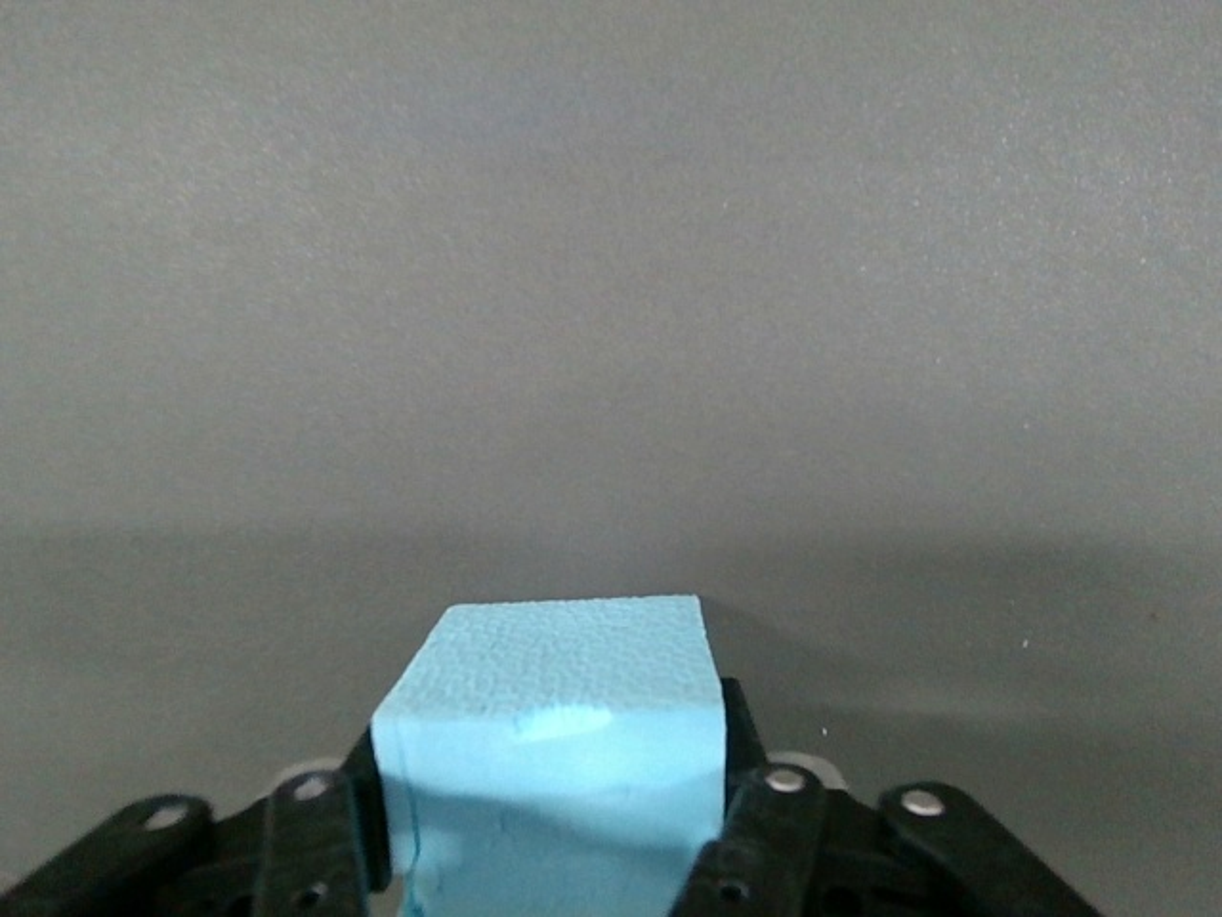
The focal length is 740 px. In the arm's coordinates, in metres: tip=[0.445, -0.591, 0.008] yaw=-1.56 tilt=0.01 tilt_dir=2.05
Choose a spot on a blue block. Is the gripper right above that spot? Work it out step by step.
Blue block: at (550, 755)
Where the gripper would land: (570, 746)
Offset right in the image: about 0.000 m
Offset up in the image: about 0.019 m
Image right, in the arm's axes = (cos(yaw), sin(yaw)) = (cos(-1.56), sin(-1.56)) = (0.011, -1.000)
Image up, in the arm's axes = (-sin(yaw), cos(yaw)) = (1.000, 0.011)
Move = offset right * image right + offset up * image up = 0.000 * (0.011, -1.000) + 0.019 * (1.000, 0.011) = (0.019, 0.000) m
Goal = tip + move = (0.445, -0.591) + (0.019, 0.000) = (0.464, -0.591) m
Length of the move = sqrt(0.019^2 + 0.000^2) = 0.019 m
Lined up (within 0.02 m)? 0.019 < 0.02, so yes
